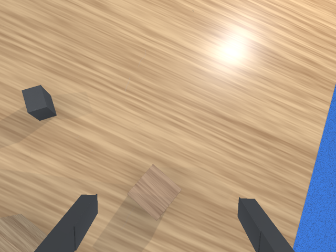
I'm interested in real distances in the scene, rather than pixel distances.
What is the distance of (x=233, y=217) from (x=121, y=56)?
0.257 metres

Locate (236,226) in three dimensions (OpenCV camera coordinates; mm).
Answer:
(82, 122, 290)

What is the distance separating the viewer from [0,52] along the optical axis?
1.035 feet

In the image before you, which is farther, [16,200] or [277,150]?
[277,150]

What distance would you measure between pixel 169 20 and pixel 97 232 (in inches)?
11.84

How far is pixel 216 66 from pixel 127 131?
15.8 centimetres

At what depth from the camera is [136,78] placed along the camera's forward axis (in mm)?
326

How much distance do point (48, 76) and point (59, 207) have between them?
6.57 inches

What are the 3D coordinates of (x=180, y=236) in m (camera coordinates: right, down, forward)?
(0.014, 0.130, 0.280)

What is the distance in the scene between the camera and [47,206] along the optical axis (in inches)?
10.79

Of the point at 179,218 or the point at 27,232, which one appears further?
the point at 179,218

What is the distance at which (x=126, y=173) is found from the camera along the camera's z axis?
293 millimetres

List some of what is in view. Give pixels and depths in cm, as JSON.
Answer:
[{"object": "cube", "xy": [154, 192], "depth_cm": 25.1}, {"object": "block", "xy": [39, 103], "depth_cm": 27.1}]

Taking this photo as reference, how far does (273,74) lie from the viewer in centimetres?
35.0

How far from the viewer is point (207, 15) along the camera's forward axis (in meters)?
0.365

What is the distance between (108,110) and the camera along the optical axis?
310mm

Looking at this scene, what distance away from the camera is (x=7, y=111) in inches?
11.69

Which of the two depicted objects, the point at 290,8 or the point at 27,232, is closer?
the point at 27,232
